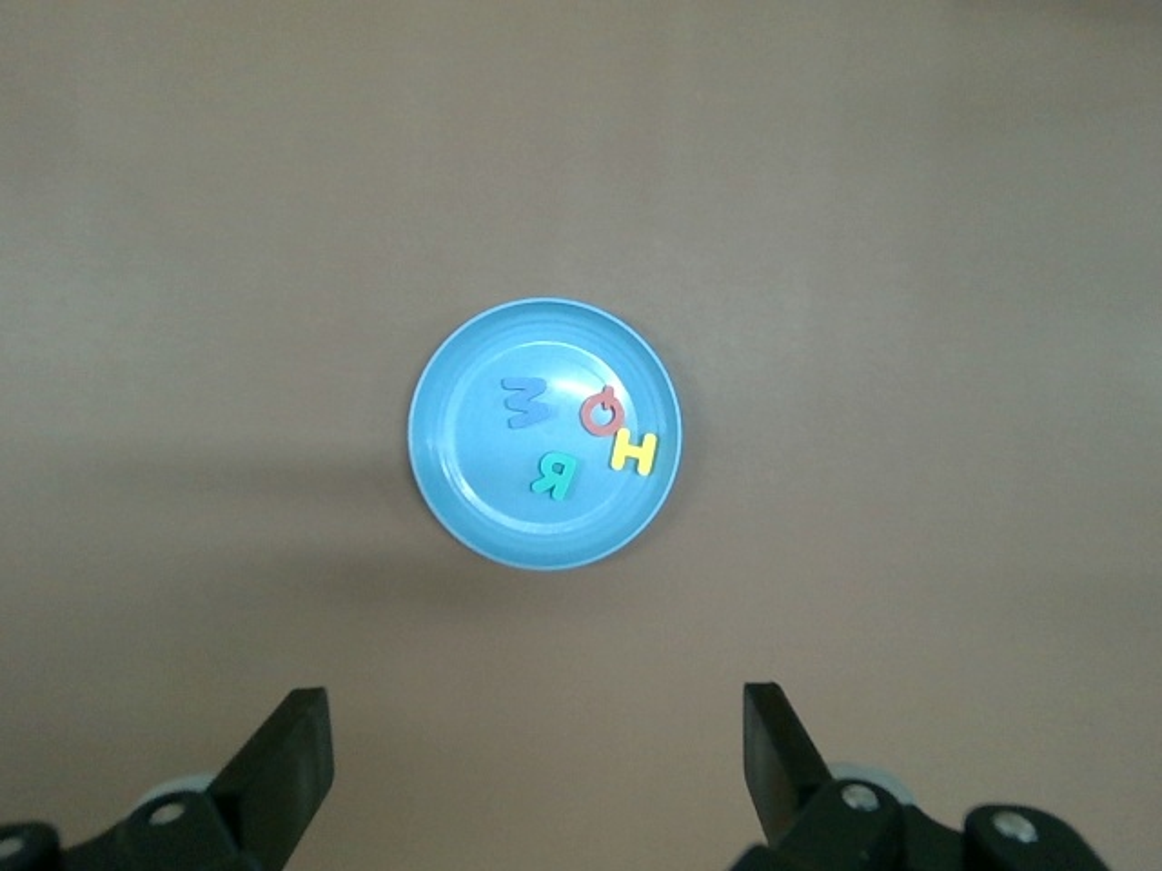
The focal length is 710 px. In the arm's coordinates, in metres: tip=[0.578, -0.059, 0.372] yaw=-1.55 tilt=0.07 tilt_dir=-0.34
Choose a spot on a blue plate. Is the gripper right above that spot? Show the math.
Blue plate: pixel (547, 418)
Where the gripper would land: (554, 495)
Error right in the image ~ -0.004 m
Error up in the image ~ 0.058 m
Image right, in the arm's axes = (cos(yaw), sin(yaw)) = (cos(-1.55), sin(-1.55)) = (0.021, -1.000)
Image up, in the arm's axes = (-sin(yaw), cos(yaw)) = (1.000, 0.021)
Move = error right * image right + error up * image up = -0.004 * (0.021, -1.000) + 0.058 * (1.000, 0.021) = (0.058, 0.005) m
New position = tip + move = (0.578, -0.059) + (0.058, 0.005) = (0.636, -0.054) m
Length of the move = sqrt(0.058**2 + 0.005**2) = 0.058 m
Lined up (within 0.02 m)? 0.058 >= 0.02, so no
